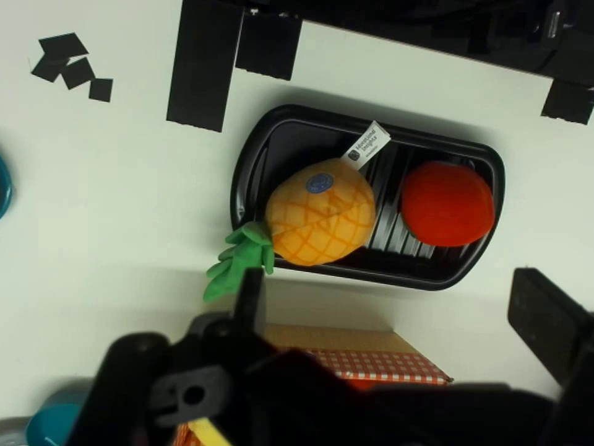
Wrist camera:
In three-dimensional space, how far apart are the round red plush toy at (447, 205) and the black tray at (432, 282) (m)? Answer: around 0.109 m
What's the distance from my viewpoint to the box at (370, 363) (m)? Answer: around 0.430 m
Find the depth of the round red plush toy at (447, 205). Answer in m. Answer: around 0.385 m
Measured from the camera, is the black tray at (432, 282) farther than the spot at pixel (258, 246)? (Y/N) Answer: Y
